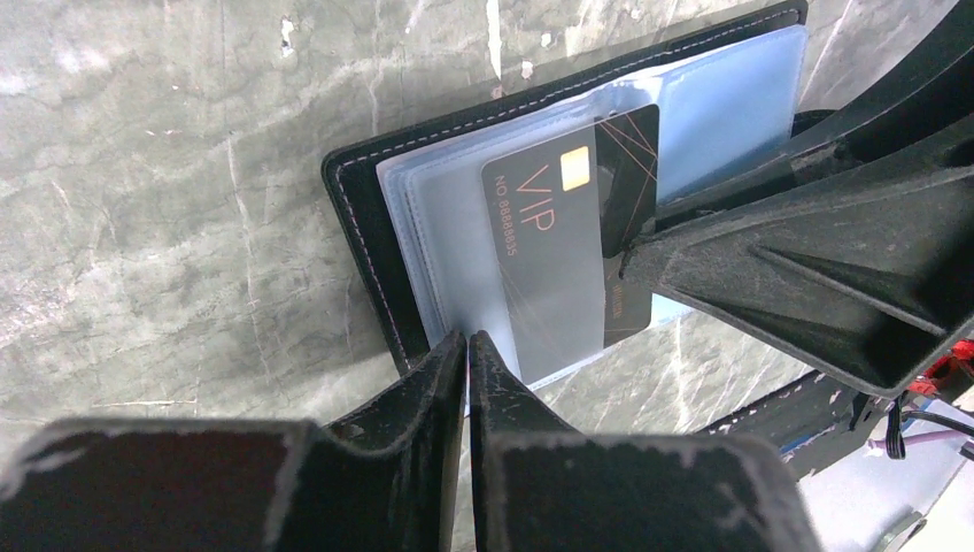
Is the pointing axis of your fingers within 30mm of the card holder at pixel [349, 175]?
no
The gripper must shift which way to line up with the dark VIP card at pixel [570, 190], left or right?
right
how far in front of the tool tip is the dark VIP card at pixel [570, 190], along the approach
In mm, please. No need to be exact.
26mm
